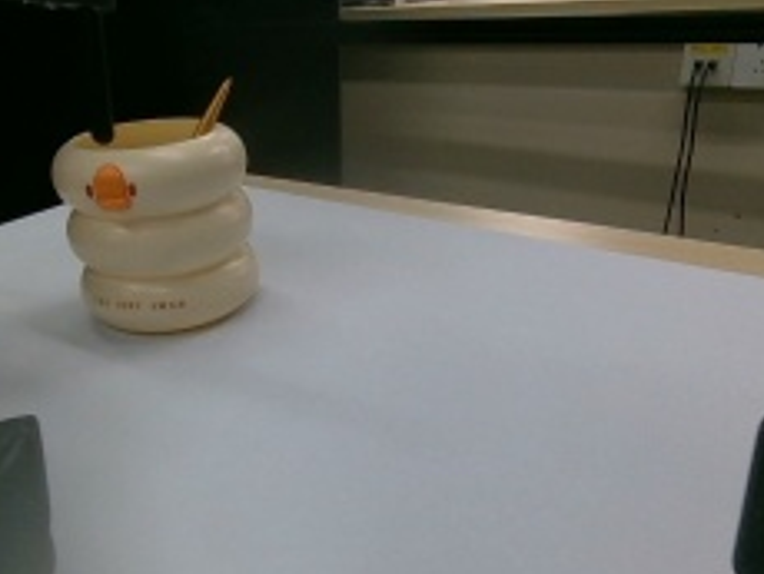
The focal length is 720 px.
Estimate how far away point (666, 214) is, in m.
1.45
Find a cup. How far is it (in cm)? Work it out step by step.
Pixel: (151, 187)
Endpoints: (68, 236), (249, 215)
Apparent span = sqrt((249 - 68)^2 + (236 - 215)^2) = 182 px
True span: about 9.6 cm
Distance = focal length * true span / apparent span = 720 * 9.6 / 182 = 38.0 cm
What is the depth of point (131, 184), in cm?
34.7
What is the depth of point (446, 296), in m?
0.41
